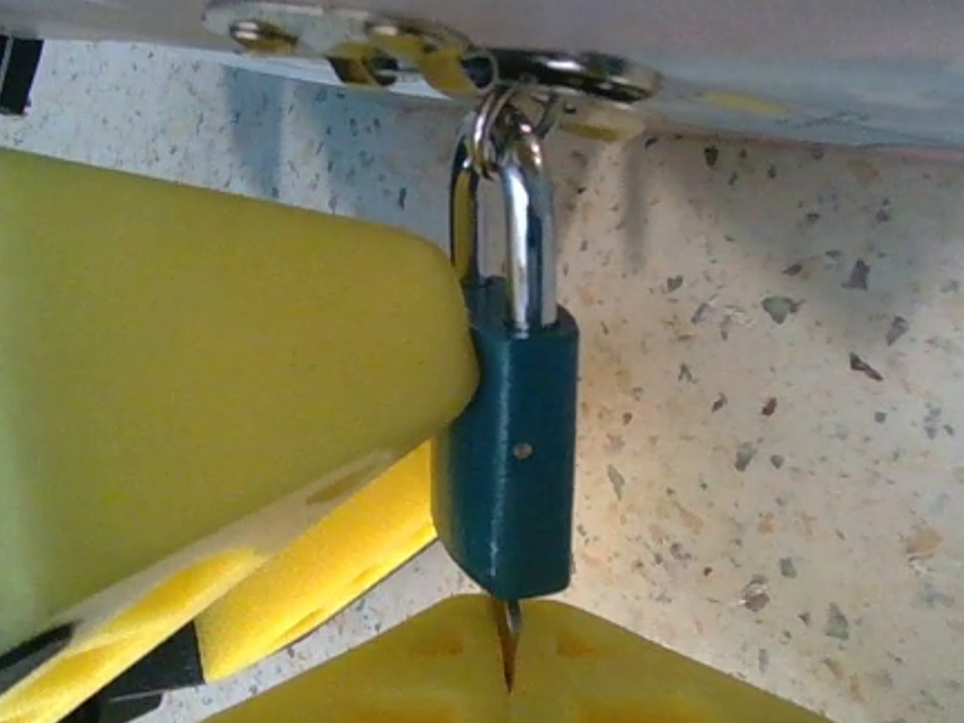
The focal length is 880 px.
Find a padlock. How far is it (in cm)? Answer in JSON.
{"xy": [503, 500], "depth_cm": 8.2}
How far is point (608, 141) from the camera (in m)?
0.120
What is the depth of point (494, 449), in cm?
8.1
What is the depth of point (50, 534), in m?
0.053
